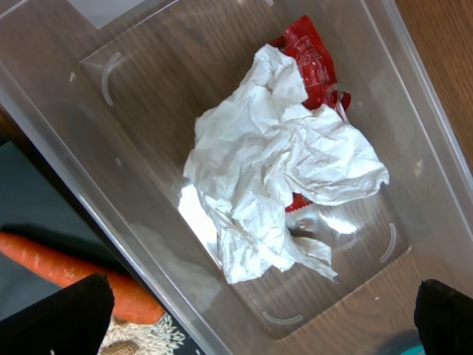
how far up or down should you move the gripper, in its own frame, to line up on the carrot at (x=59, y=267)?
8.6 cm down
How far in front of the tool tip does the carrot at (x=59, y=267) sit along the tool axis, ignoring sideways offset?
10.5 cm
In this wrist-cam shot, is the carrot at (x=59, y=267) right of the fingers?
No
